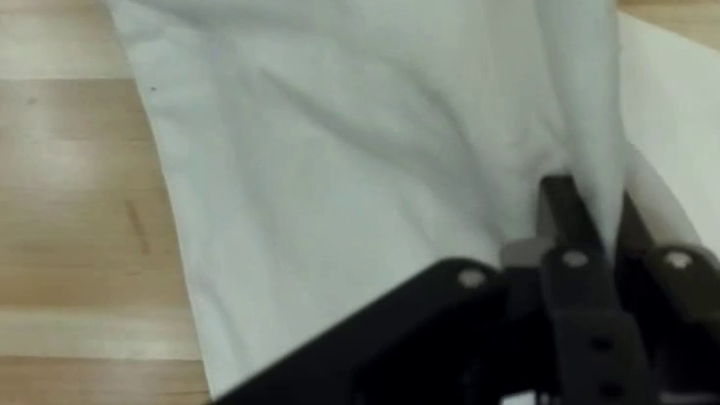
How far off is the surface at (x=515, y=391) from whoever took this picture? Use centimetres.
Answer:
It's 12.5 cm away.
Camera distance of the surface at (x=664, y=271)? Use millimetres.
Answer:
Its depth is about 119 mm.
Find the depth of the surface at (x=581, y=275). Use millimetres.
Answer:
119 mm or so.
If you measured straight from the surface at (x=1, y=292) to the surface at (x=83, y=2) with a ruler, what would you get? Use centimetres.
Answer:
Around 14.6 cm, point to point.
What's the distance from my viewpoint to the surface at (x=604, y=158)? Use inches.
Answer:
6.1 in or so.
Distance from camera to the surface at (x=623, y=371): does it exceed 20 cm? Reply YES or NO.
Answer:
NO.
